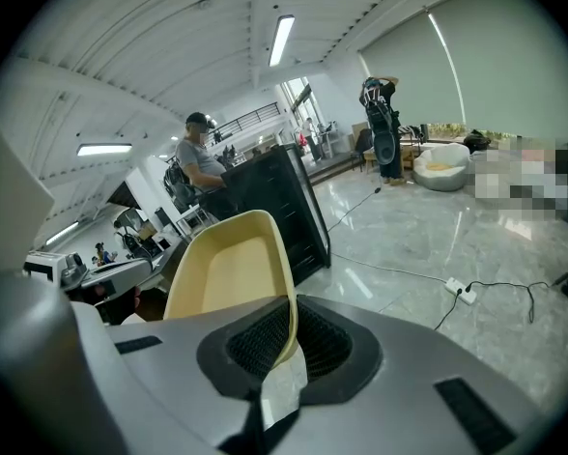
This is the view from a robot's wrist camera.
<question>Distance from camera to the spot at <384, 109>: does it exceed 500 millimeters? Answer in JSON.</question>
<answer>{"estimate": true}</answer>
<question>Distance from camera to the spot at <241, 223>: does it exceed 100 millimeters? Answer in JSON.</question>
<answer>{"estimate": true}</answer>
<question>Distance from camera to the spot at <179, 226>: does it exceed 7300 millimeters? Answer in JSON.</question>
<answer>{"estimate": false}</answer>
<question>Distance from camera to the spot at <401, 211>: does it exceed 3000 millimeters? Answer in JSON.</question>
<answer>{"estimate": false}</answer>
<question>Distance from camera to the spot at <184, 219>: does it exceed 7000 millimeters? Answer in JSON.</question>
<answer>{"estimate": false}</answer>
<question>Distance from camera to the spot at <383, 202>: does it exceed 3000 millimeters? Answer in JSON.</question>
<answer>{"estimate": false}</answer>
